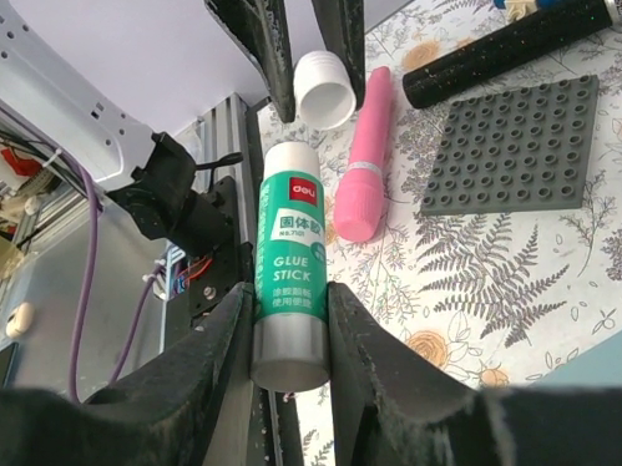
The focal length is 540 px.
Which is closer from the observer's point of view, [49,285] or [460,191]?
[460,191]

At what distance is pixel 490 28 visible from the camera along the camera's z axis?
571 mm

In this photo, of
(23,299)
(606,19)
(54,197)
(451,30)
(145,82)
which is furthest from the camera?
(54,197)

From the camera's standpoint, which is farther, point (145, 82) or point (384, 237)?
point (145, 82)

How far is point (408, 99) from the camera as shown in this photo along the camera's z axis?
1.783ft

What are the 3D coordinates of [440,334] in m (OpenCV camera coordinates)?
(0.096, 0.075, 0.403)

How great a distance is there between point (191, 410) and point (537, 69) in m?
0.513

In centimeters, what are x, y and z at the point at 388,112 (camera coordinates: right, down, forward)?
(8.0, -12.6, 56.4)

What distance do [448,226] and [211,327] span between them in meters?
0.376

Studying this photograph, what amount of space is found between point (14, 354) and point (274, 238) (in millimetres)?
784

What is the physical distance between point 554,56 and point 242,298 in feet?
1.550

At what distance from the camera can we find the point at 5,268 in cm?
100.6

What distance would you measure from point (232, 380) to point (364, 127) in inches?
18.65

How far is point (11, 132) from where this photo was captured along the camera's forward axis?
2.685 ft

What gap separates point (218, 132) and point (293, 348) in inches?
28.09

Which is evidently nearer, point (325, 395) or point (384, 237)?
point (325, 395)

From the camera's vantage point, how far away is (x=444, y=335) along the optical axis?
400mm

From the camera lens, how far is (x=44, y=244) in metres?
0.967

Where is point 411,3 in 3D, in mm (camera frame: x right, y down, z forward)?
(131, -298, 697)

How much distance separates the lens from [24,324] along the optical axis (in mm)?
793

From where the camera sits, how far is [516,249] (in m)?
0.406

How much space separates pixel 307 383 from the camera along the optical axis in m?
0.130

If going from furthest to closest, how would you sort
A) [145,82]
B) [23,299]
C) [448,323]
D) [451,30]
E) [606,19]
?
1. [23,299]
2. [145,82]
3. [451,30]
4. [606,19]
5. [448,323]
